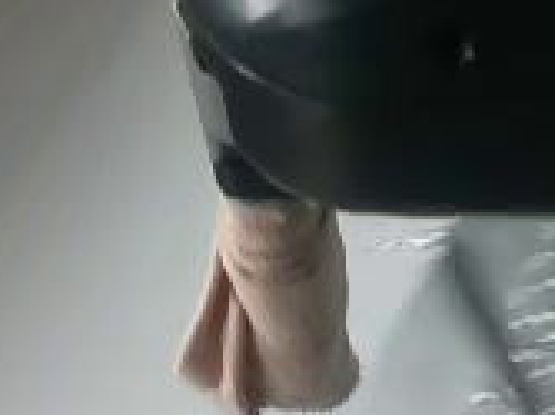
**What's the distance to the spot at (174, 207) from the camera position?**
56.5 centimetres

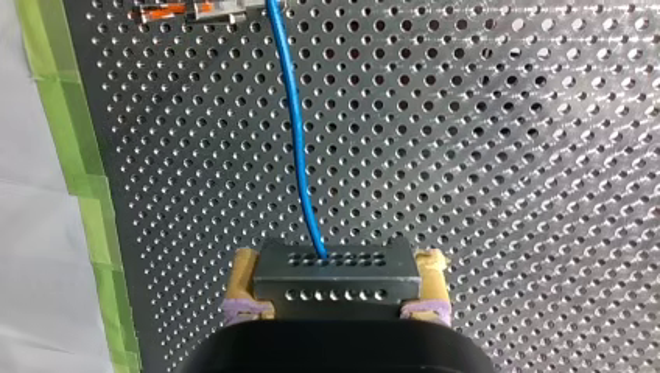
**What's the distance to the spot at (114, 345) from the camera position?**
57.6 centimetres

